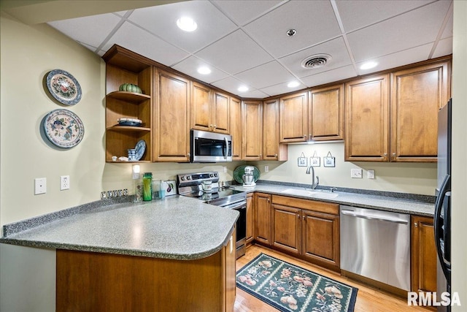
width across the decorative wall plate seen at column 63, row 128: 0.3 m
farther from viewpoint the green glass bottle vs the decorative wall plate seen at column 63, row 128: The green glass bottle
true distance the green glass bottle seen at column 147, row 186 to the wooden upper cabinet seen at column 127, row 102: 0.7 m
length estimate for the wooden upper cabinet seen at column 127, row 102: 0.9 m
